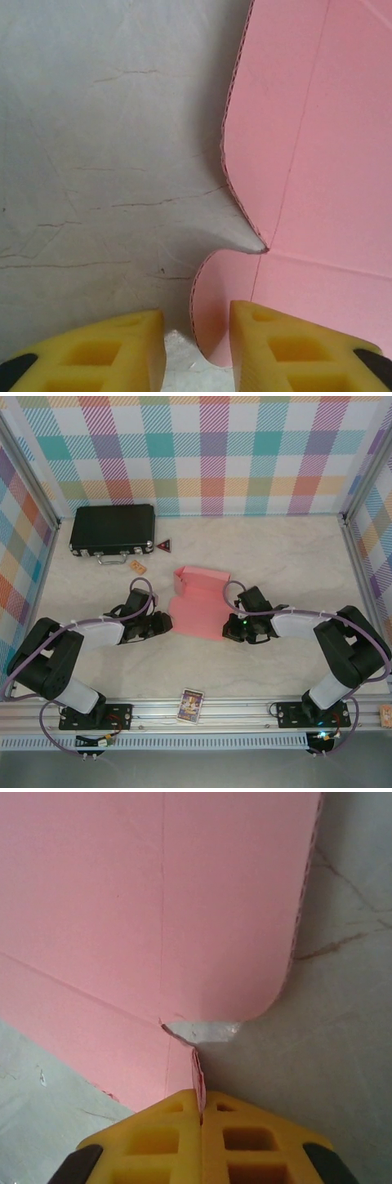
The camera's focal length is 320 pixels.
how far is the paper box near [143, 915] off the gripper centerline, left or right (inches)?
left: 0.6
How far ahead, along the approach direction, is the paper box near [143, 915] from the gripper fingers (inches)?
0.8
